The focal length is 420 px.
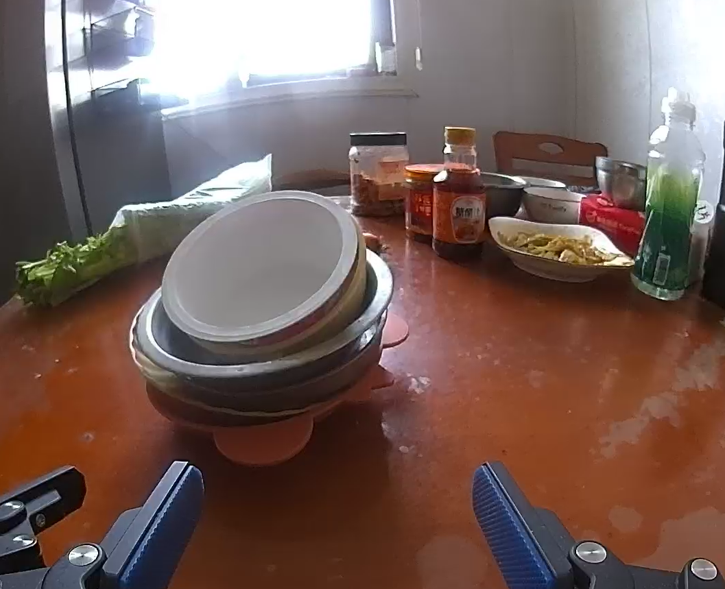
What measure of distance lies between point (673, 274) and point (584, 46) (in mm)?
1316

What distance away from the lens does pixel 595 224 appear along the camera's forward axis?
51.5 centimetres

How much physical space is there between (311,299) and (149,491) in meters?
0.131

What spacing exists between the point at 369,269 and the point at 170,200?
1.442 m

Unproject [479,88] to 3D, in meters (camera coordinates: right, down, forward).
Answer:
(0.425, -0.759, 1.372)

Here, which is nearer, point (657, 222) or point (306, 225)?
point (306, 225)

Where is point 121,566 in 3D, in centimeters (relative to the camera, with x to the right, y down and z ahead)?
(-4.7, 5.1, 6.0)

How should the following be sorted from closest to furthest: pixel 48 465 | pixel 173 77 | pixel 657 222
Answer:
pixel 48 465 → pixel 657 222 → pixel 173 77

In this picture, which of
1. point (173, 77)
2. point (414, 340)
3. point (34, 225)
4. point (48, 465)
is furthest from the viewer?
point (173, 77)

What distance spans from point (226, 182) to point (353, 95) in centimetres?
94.4

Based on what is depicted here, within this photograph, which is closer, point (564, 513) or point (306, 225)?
point (564, 513)

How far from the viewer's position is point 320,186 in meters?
1.468

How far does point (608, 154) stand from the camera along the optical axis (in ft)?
3.991

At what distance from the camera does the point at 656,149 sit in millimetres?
354

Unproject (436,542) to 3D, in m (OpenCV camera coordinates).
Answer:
(0.034, 0.106, 0.160)

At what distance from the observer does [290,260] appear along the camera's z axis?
248 mm

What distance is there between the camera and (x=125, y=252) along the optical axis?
474 millimetres

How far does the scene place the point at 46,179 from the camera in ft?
2.615

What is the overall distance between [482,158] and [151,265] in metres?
1.290

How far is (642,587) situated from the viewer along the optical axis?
0.057 metres

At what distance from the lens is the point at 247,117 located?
4.592ft

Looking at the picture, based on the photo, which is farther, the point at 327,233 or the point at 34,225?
the point at 34,225

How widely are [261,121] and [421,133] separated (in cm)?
56.6
